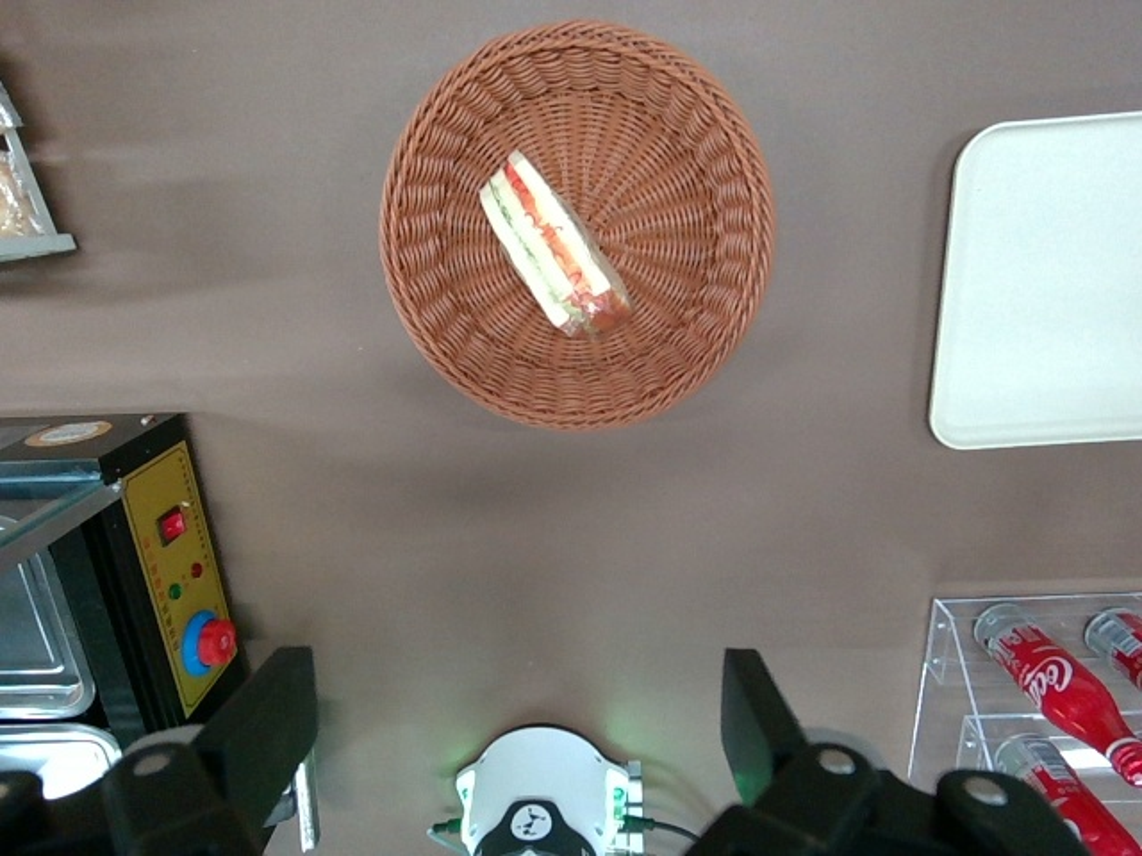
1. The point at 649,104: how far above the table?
1.7 cm
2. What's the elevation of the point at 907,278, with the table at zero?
0.0 cm
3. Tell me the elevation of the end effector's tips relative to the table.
45.4 cm
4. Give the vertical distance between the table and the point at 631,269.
1.6 cm
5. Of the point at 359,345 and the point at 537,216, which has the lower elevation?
the point at 359,345
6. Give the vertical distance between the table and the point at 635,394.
4.4 cm
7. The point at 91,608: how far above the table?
13.2 cm
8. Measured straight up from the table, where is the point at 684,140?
1.7 cm
